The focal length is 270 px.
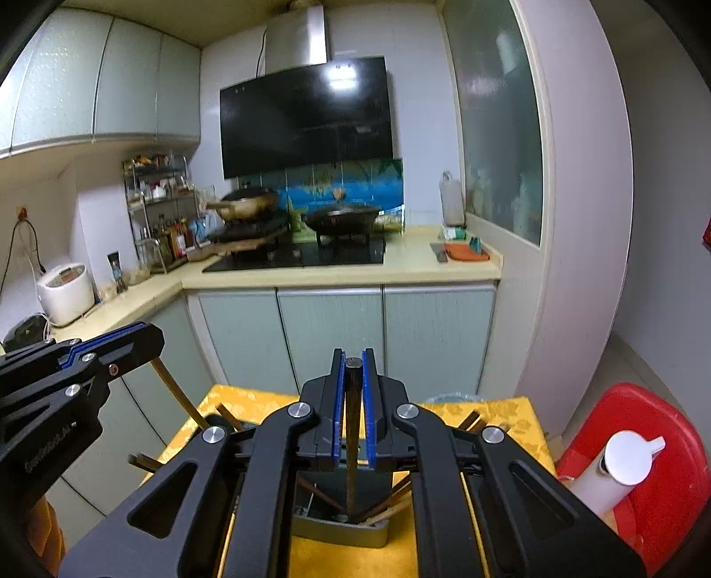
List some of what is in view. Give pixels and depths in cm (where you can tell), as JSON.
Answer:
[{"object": "dark chopstick", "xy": [352, 445], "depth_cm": 13.1}, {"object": "rice cooker", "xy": [67, 291]}, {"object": "white pump bottle", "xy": [622, 458]}, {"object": "yellow-clothed table", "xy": [489, 409], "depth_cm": 42.4}, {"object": "red stool", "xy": [658, 418]}]

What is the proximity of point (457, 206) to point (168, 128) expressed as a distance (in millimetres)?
1503

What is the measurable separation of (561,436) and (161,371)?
1203 millimetres

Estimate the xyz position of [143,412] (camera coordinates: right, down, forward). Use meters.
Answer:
(-0.750, 0.432, 0.690)

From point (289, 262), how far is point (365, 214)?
13.29 inches

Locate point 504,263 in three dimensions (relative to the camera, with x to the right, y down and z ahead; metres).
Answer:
(0.477, -0.089, 0.770)

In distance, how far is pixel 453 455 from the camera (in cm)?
5.8

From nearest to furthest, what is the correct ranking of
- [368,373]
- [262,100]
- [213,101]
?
[368,373] → [262,100] → [213,101]

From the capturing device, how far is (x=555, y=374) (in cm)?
61.5

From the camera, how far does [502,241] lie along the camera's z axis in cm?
78.0

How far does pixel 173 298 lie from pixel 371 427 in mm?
1119

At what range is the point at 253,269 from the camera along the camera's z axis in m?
0.99

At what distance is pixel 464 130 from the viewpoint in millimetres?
1049

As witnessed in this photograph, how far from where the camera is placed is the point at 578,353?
1.902 ft

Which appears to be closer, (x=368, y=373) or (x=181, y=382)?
(x=368, y=373)

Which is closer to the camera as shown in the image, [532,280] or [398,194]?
[532,280]

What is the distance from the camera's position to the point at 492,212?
884mm

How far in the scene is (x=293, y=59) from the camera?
964mm
